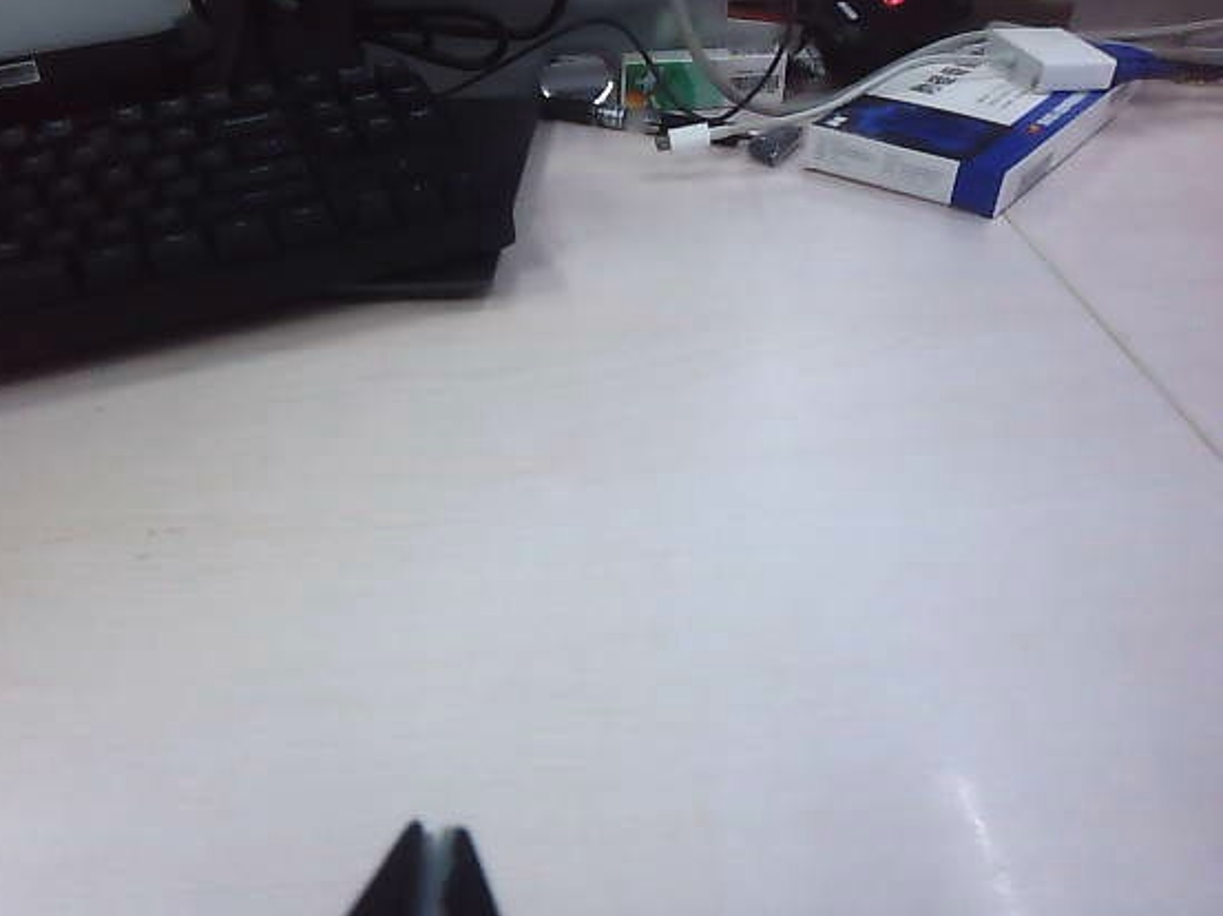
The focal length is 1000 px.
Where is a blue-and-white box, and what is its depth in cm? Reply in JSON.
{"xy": [960, 138], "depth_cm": 47.0}
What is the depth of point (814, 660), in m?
0.263
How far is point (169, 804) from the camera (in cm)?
23.8
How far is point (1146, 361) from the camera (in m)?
0.363
